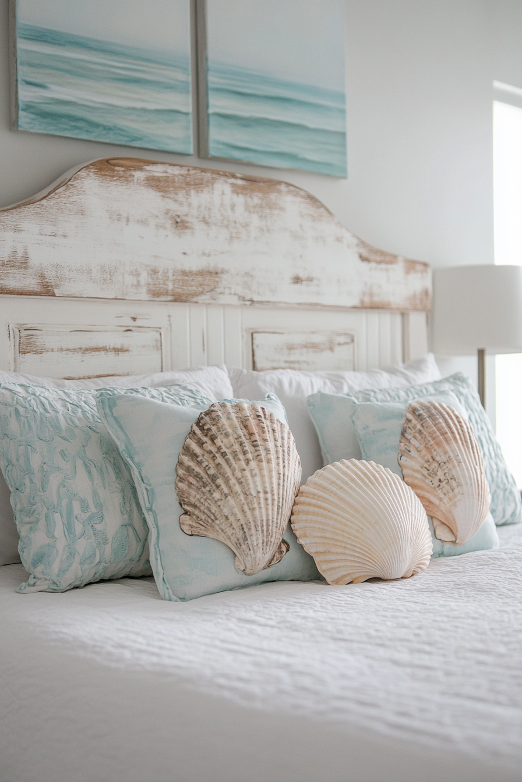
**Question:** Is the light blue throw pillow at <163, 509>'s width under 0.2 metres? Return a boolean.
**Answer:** False

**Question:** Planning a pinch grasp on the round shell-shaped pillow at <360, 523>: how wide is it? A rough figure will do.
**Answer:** About 0.3 metres

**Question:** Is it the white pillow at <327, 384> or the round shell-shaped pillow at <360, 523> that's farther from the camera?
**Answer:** The white pillow

